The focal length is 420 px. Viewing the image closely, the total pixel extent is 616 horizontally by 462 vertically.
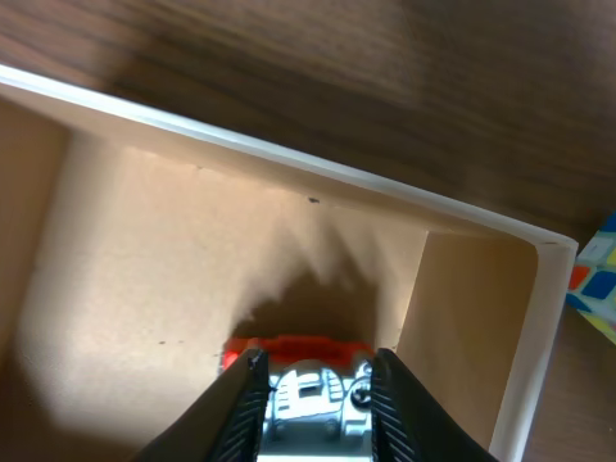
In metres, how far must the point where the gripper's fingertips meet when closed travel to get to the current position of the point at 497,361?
0.065

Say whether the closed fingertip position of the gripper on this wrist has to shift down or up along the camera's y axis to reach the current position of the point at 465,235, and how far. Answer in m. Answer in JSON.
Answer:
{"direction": "up", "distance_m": 0.033}

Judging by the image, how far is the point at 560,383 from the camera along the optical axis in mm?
224

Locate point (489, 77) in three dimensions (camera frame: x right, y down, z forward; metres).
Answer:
(0.095, -0.080, 0.214)

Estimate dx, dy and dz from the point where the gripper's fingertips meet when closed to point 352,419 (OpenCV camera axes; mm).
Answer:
(14, 31, 50)

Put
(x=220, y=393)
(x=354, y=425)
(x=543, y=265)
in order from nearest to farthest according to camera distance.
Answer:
(x=220, y=393)
(x=543, y=265)
(x=354, y=425)

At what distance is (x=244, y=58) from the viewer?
201 millimetres

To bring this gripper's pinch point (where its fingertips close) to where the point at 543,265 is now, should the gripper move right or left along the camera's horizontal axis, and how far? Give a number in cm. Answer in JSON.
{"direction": "right", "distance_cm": 6.6}

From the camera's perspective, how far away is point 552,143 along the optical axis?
21.9cm

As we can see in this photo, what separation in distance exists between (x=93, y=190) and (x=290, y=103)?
0.102 m

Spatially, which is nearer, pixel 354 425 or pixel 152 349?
pixel 354 425

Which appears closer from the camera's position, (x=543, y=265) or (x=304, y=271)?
(x=543, y=265)

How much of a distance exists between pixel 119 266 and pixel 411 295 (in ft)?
0.467

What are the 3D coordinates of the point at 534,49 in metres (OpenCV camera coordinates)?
(0.120, -0.097, 0.217)

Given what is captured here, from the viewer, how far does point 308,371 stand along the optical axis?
0.474 feet

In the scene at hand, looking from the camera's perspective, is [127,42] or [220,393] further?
[127,42]

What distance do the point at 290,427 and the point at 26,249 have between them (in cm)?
13.8

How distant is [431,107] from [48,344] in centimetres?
21.9

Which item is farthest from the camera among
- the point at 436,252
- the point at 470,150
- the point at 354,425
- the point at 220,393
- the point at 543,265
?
the point at 470,150

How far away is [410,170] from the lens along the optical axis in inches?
8.32

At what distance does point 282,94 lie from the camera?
0.204 metres

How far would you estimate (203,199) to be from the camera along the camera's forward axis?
0.200m

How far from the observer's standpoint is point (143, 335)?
0.198 metres

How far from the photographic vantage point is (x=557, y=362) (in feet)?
0.732

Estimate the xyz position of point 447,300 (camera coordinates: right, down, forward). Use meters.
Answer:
(0.057, 0.029, 0.169)

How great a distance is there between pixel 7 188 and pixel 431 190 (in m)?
0.186

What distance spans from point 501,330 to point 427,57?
5.73 inches
